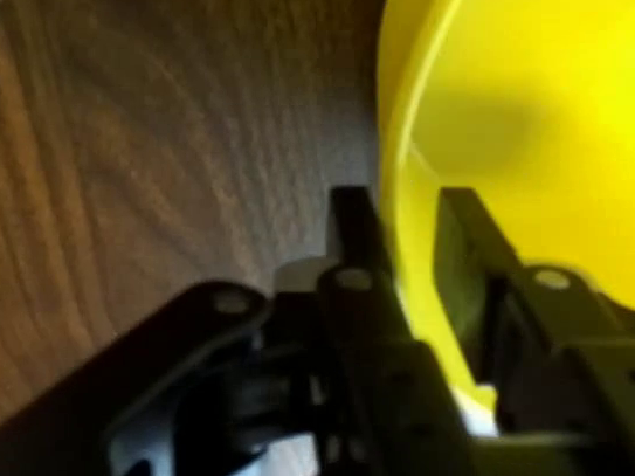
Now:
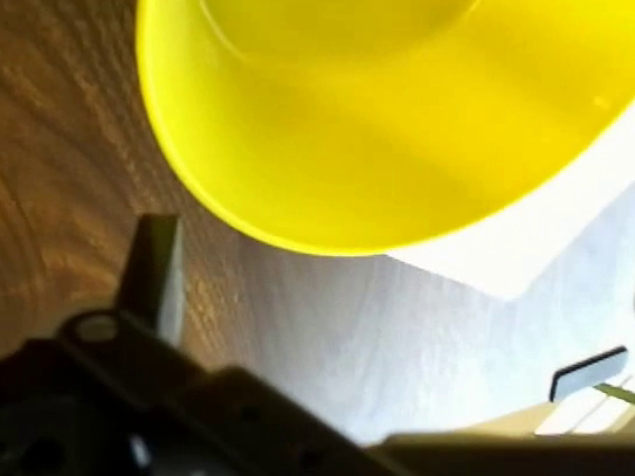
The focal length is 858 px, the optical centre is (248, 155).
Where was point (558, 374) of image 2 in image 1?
out of view
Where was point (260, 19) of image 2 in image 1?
[440, 128]
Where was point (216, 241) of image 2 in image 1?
hidden
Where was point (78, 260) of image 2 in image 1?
hidden
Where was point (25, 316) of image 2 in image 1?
hidden
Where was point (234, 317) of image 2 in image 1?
hidden
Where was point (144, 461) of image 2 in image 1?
on the gripper
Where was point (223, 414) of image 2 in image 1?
on the gripper
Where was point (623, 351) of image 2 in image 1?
out of view
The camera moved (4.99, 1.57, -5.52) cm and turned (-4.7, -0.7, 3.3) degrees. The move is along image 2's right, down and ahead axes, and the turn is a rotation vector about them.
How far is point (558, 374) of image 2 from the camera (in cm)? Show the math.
Match in image 1: out of view, so can't triangulate
Depth ≈ 50.2 cm
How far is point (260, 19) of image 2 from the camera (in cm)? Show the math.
Match in image 1: (440, 128)
Lens distortion: small
With the camera's turn undone = (440, 128) rotated by (4.7, 0.7, -3.3) degrees = (448, 46)
Parallax in x = 448 − 260 = 188 px
Pixels from centre = 448 − 248 = 200 px
Depth = (focal length × move right − pixels from centre × move ahead) / parallax = (858 × 4.99 − 200 × (-5.52)) / 188 = (4281.42 − (-1104)) / 188 = 5385.42 / 188 = 28.6 cm
